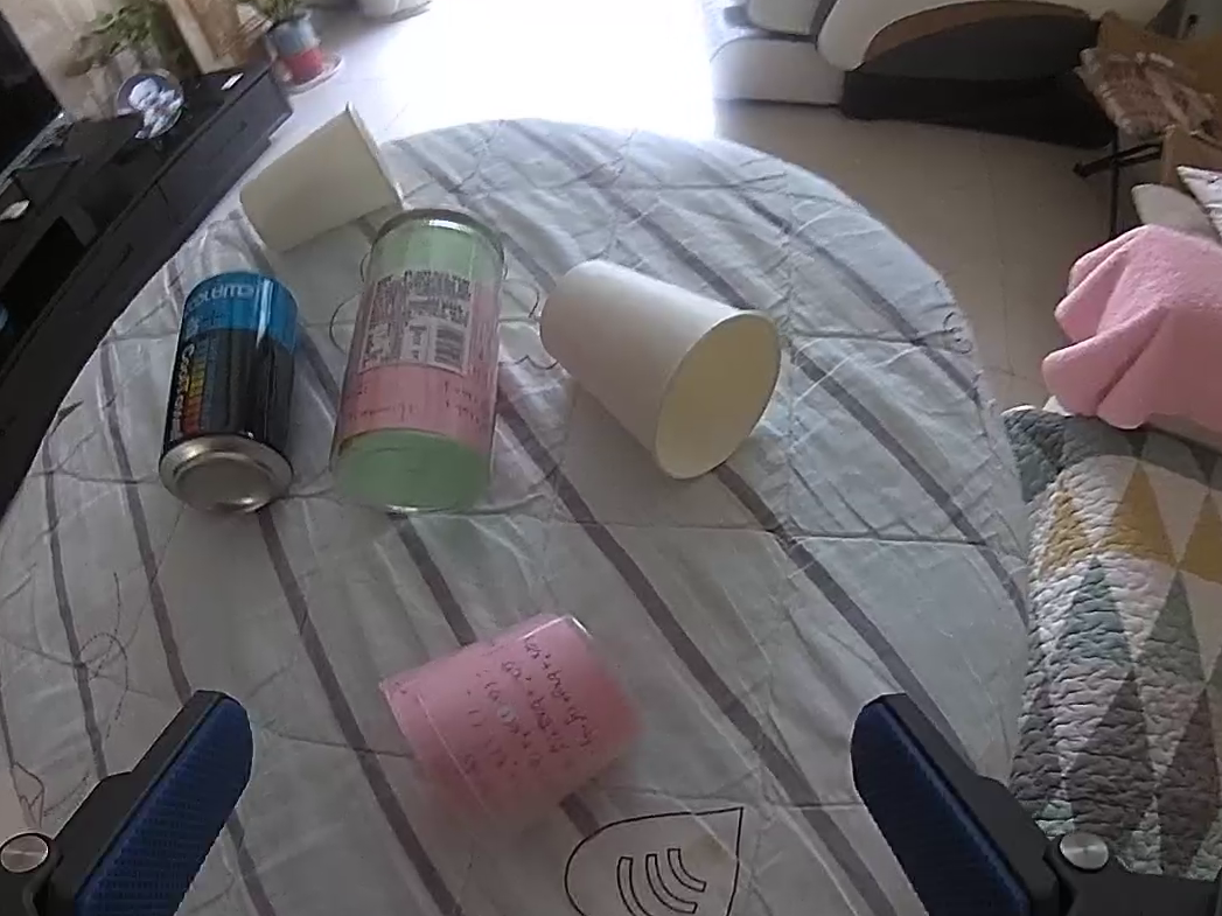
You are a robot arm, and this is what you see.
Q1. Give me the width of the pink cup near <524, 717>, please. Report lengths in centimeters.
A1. About 6.4 cm across.

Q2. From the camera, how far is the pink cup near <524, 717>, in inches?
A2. The pink cup near <524, 717> sits about 8.4 in away.

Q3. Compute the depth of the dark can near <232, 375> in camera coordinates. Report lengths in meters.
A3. It's about 0.307 m away.

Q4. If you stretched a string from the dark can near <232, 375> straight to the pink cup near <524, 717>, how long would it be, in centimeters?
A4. My estimate is 20.7 cm.

